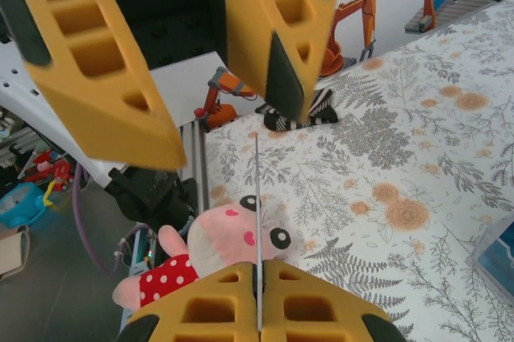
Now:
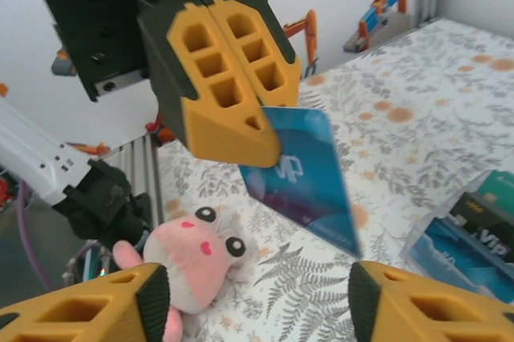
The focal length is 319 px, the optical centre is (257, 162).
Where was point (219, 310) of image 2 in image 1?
hidden
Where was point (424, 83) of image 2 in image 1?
[502, 65]
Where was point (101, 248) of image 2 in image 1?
[149, 230]
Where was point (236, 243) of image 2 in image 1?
[280, 235]
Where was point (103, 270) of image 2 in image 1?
[150, 252]
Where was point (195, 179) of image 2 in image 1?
[241, 166]
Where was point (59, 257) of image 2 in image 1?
[111, 236]
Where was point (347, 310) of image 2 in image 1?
[401, 318]
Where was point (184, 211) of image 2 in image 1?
[229, 198]
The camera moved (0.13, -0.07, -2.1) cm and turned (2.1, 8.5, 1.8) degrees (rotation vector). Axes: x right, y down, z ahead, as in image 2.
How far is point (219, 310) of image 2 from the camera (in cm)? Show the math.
Same point in image 1: hidden, so can't triangulate
Depth ~ 38.2 cm
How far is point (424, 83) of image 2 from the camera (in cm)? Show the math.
Same point in image 1: (502, 65)
Lens distortion: small
Without the rotation = (502, 65) rotated by (-2.1, -8.5, -1.8) degrees = (430, 80)
Parallax in x = 430 - 424 = 6 px, too small to triangulate
Depth ~ 57.2 cm
